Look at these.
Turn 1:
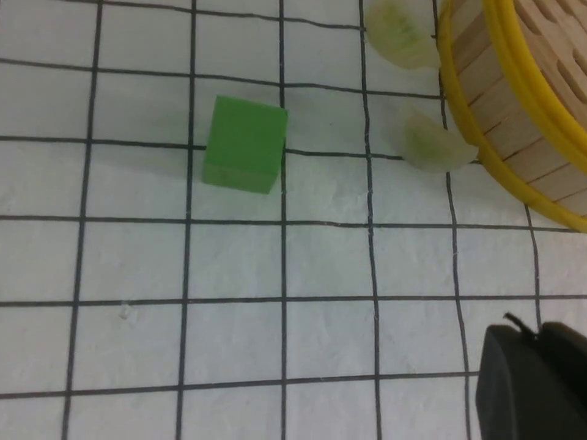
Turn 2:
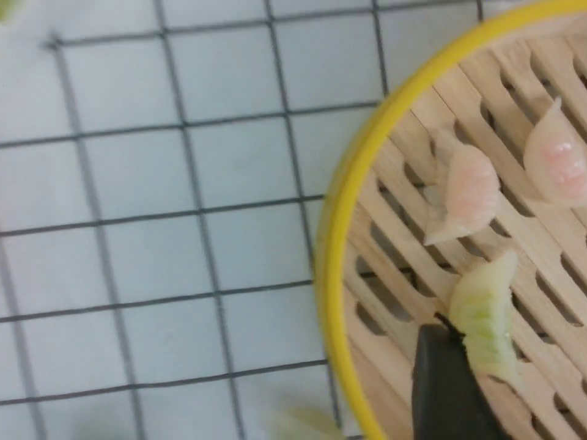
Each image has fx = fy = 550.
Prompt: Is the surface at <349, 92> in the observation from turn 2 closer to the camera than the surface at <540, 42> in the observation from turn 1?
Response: Yes

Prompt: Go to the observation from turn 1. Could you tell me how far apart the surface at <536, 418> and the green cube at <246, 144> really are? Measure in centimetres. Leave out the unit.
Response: 19.5

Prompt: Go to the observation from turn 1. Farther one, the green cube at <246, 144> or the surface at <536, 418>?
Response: green cube at <246, 144>

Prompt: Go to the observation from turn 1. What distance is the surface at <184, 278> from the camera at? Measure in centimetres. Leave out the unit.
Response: 27.0

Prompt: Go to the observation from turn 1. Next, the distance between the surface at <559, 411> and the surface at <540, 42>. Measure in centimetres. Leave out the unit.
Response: 28.5

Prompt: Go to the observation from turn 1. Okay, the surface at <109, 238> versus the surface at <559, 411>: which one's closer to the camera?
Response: surface at <559, 411>

